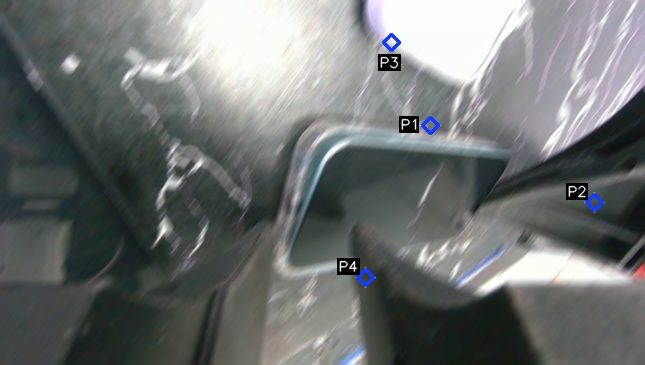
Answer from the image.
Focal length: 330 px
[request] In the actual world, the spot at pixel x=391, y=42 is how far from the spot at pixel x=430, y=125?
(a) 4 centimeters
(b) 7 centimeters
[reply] (b) 7 centimeters
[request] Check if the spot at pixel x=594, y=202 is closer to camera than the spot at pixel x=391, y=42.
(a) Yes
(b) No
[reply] (b) No
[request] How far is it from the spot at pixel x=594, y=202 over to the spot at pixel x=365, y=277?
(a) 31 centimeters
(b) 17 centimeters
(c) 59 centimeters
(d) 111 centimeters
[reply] (b) 17 centimeters
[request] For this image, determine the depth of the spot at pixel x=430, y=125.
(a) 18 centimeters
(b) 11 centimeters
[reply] (a) 18 centimeters
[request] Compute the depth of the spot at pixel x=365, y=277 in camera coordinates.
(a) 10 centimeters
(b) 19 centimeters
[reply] (a) 10 centimeters
